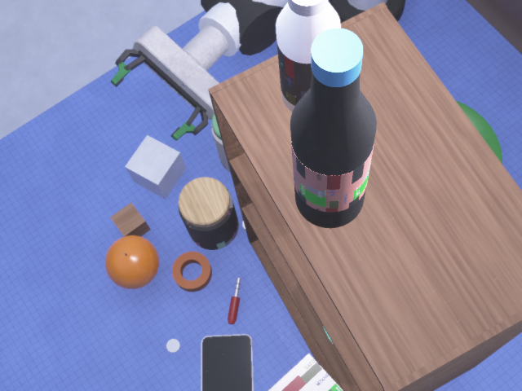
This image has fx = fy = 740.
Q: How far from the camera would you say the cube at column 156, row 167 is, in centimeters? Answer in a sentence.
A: The depth is 110.7 centimeters.
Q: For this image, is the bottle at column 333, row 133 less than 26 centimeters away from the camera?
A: No.
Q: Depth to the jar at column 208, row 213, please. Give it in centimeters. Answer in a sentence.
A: The jar at column 208, row 213 sits about 101.7 centimeters away.
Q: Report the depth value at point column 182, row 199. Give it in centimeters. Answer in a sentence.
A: Its depth is about 102.7 centimeters.
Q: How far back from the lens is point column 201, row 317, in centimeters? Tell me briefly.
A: 108.0 centimeters from the camera.
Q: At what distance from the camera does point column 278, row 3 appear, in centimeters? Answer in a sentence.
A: I'd say 112.3 centimeters.
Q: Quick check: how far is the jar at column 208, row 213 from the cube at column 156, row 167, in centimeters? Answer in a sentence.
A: That's roughly 14.0 centimeters.
